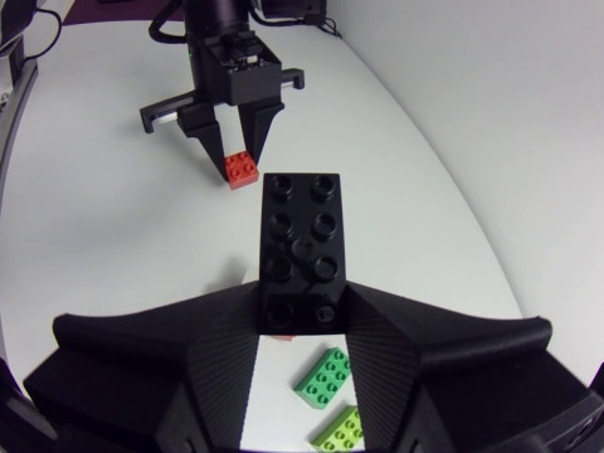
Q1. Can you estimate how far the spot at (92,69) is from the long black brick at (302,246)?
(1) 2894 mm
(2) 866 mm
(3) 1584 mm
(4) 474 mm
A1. (4)

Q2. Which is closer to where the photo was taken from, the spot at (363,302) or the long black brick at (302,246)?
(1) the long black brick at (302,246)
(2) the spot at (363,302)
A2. (2)

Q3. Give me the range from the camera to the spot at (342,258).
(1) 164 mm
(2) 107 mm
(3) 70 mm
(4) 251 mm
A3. (2)

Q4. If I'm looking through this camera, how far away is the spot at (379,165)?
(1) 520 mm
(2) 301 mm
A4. (1)

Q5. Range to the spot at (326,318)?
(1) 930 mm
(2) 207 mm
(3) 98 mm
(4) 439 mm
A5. (3)

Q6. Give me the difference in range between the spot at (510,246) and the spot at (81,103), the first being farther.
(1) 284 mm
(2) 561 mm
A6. (1)

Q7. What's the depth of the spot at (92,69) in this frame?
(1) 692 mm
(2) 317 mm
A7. (2)

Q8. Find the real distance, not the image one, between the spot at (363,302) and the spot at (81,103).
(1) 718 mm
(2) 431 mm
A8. (2)

